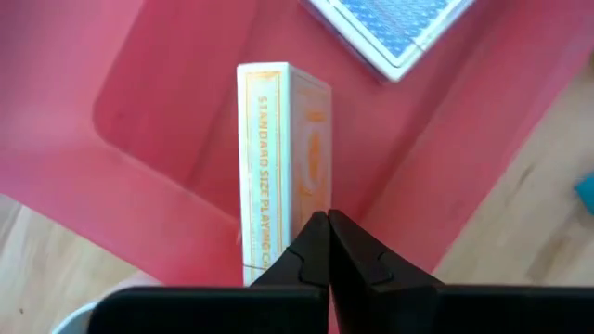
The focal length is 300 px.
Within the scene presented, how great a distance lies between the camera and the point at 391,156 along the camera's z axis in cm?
16.9

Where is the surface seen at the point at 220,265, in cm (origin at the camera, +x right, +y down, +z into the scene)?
(-4.7, 5.7, 17.7)

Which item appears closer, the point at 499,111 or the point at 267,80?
the point at 267,80

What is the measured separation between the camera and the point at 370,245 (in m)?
0.076

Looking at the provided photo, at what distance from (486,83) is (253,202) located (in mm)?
144

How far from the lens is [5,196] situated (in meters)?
0.177

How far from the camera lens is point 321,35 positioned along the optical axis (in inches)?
6.31

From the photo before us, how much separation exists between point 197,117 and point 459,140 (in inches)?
5.80

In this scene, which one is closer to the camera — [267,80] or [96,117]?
[267,80]

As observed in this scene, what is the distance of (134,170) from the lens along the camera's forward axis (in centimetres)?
16.8

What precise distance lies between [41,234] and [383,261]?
20.9cm

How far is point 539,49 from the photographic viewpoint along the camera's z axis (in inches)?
6.27

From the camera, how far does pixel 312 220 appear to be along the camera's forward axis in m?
0.096

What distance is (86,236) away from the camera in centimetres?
17.9

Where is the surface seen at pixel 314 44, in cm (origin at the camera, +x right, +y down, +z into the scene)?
(0.8, -6.7, 16.1)

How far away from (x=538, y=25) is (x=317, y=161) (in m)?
0.142
